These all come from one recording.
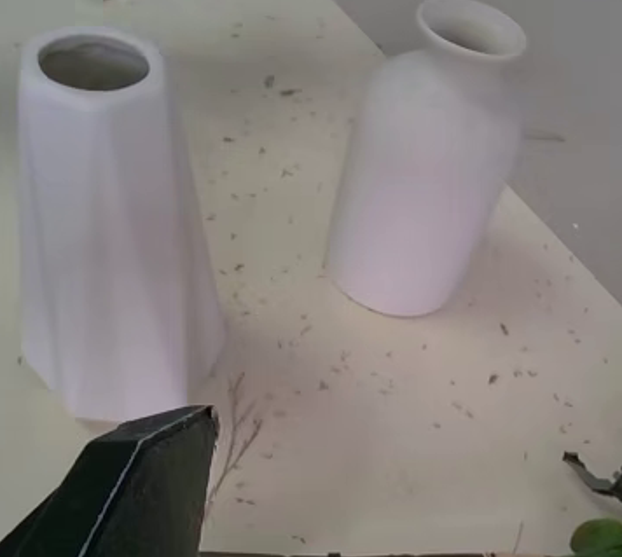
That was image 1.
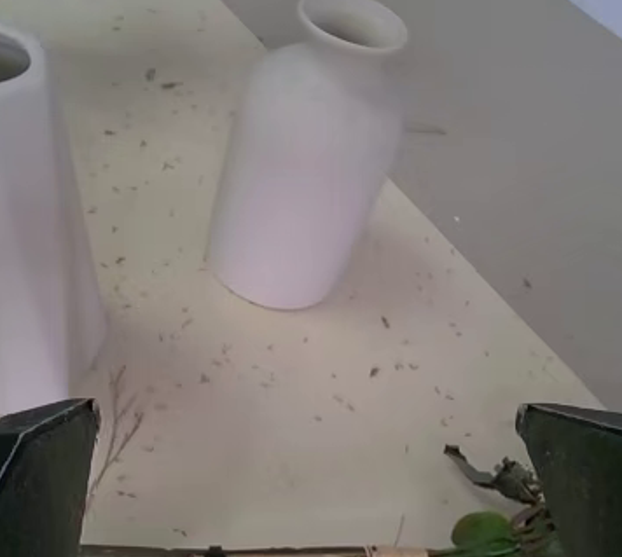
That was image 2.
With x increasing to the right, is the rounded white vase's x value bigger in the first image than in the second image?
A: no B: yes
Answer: B
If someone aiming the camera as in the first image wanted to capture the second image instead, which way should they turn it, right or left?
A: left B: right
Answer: B
